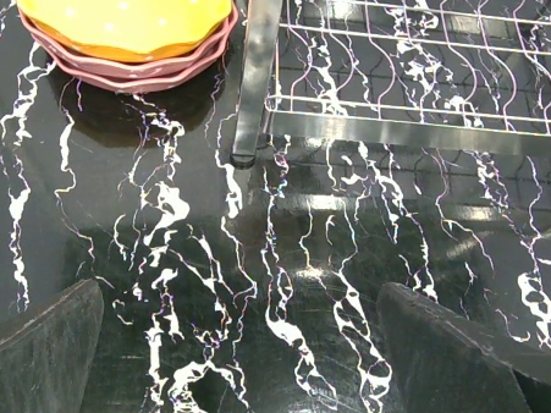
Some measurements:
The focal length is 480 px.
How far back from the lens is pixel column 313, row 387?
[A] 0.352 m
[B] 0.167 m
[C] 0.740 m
[A] 0.352 m
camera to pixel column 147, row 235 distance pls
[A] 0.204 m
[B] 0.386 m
[B] 0.386 m
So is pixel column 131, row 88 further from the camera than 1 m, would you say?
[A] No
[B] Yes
[A] No
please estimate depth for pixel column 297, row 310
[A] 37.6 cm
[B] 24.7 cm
[A] 37.6 cm
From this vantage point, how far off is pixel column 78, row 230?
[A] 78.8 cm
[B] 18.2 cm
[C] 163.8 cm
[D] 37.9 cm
[D] 37.9 cm
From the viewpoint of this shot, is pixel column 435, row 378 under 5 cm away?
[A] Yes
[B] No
[B] No
